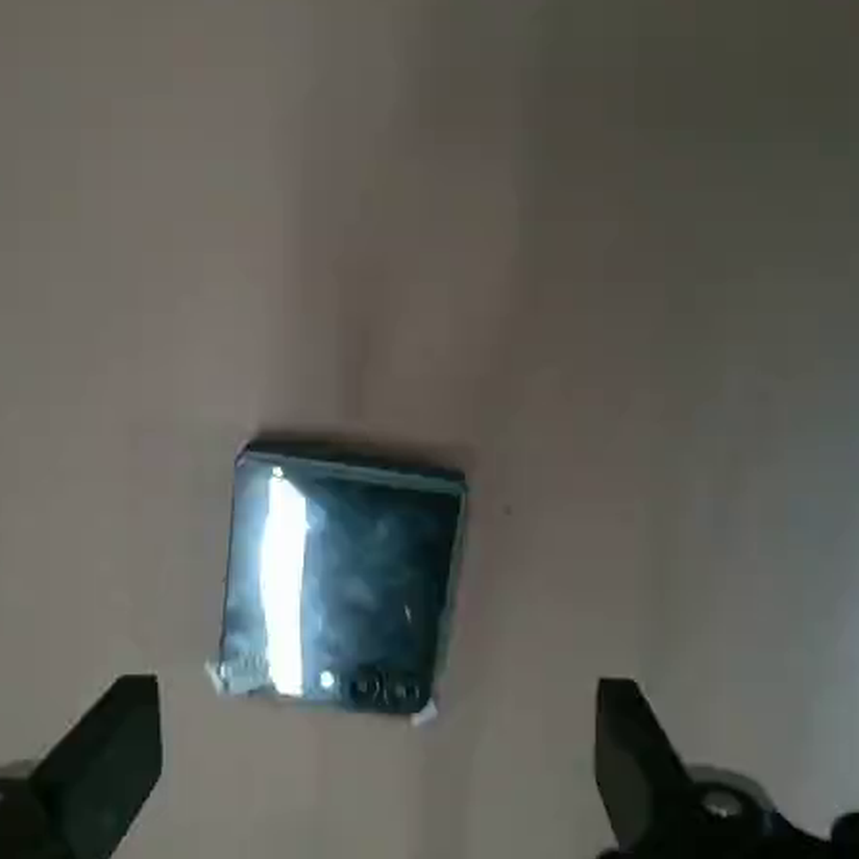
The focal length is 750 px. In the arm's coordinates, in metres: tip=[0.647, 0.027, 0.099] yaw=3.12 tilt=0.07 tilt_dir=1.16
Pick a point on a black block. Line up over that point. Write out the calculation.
Black block: pixel (343, 579)
Where the gripper would land: (407, 555)
Error right in the image ≈ -0.022 m
Error up in the image ≈ -0.007 m
Image right, in the arm's axes = (cos(yaw), sin(yaw)) = (cos(3.12), sin(3.12)) = (-1.000, 0.022)
Image up, in the arm's axes = (-sin(yaw), cos(yaw)) = (-0.022, -1.000)
Move = error right · image right + error up · image up = -0.022 · (-1.000, 0.022) + (-0.007) · (-0.022, -1.000) = (0.022, 0.007) m
Target = tip + move = (0.647, 0.027) + (0.022, 0.007) = (0.669, 0.034) m
Length of the move = √(0.022² + 0.007²) = 0.023 m
Lined up before the move (within 0.02 m)? 0.023 ≥ 0.02, so no
